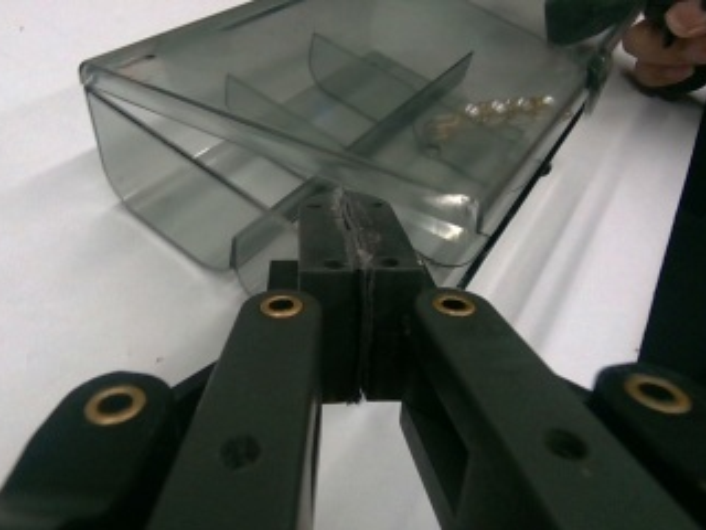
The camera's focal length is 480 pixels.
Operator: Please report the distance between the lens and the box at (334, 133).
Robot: The depth is 22.3 cm.
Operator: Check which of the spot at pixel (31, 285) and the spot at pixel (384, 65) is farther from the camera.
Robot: The spot at pixel (384, 65) is the more distant one.
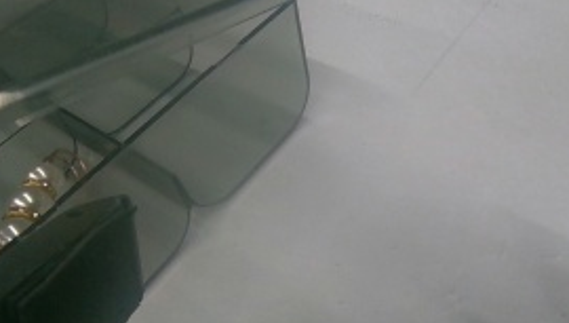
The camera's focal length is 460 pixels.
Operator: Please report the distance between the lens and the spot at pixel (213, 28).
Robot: The depth is 18.0 cm.
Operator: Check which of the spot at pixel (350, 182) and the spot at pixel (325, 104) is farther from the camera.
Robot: The spot at pixel (325, 104) is the more distant one.
